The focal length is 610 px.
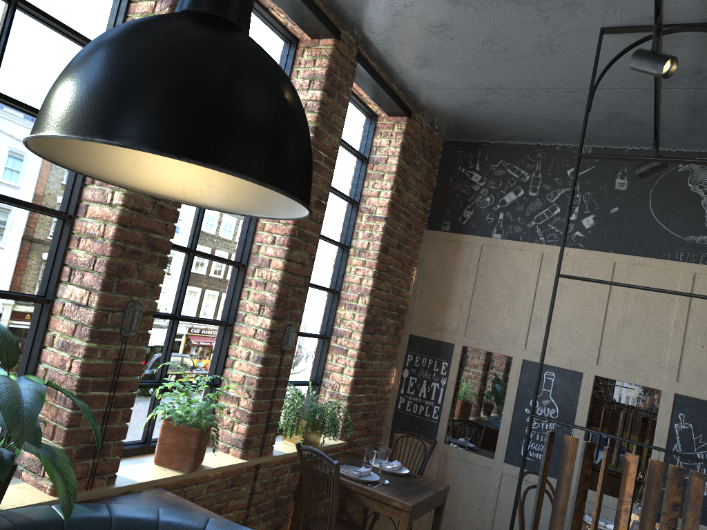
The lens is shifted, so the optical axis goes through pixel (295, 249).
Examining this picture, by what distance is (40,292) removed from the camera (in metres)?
2.40

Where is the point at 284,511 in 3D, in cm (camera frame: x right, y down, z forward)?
(-7, 161, 372)

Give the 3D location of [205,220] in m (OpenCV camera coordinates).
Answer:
(-0.47, -0.15, 3.17)

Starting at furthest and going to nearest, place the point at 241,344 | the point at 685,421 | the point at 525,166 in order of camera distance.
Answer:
1. the point at 525,166
2. the point at 685,421
3. the point at 241,344

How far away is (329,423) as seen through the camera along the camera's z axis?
379 centimetres

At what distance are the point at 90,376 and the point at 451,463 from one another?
129 inches

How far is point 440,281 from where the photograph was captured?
4954 millimetres

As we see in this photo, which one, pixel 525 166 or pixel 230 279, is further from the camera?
pixel 525 166

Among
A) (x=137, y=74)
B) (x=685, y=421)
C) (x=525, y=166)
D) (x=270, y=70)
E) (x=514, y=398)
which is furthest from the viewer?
(x=525, y=166)

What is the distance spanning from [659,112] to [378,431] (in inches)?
118

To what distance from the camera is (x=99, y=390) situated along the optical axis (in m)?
2.34

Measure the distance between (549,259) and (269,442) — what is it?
2.55 metres

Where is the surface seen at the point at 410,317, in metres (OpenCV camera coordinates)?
(0.95, 0.56, 5.01)

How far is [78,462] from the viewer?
7.61 ft

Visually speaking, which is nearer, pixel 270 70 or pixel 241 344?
pixel 270 70

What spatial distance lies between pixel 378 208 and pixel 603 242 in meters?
1.65

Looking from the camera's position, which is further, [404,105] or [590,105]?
[404,105]

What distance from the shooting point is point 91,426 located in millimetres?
2140

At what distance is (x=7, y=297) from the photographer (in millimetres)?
2242

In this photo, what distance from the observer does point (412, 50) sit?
3.66m

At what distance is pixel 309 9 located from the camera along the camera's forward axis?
319 cm

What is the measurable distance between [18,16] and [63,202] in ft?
2.29

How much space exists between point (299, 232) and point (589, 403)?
249 cm
